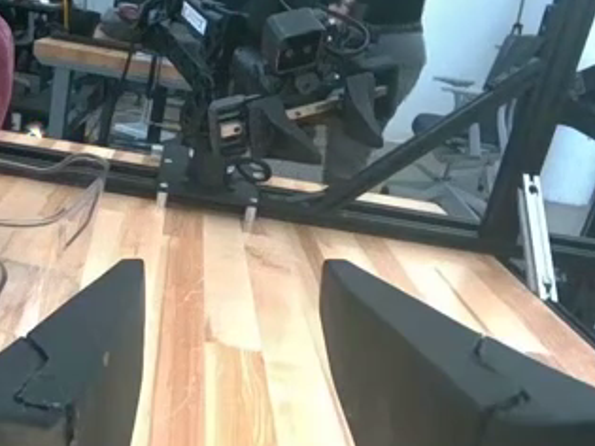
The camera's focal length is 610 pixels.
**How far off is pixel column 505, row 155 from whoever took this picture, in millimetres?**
776 millimetres, roughly.

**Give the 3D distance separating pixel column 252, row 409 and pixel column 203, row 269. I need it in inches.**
Roughly 7.9 inches.

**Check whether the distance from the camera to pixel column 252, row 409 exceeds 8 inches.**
yes

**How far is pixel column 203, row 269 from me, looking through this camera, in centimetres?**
Looks like 57.9 centimetres.

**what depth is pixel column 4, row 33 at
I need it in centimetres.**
Around 38.5 centimetres.

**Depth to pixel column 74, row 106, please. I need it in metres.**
1.984 metres, roughly.

